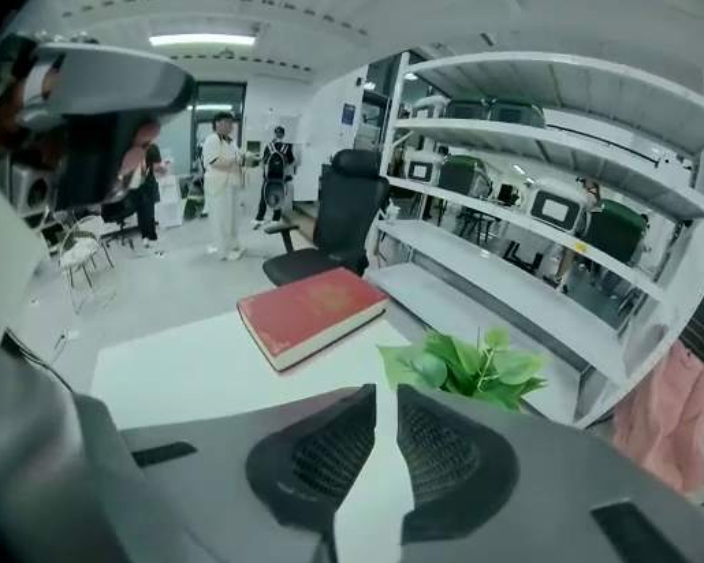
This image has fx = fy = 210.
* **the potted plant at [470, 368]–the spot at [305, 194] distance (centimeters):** 457.7
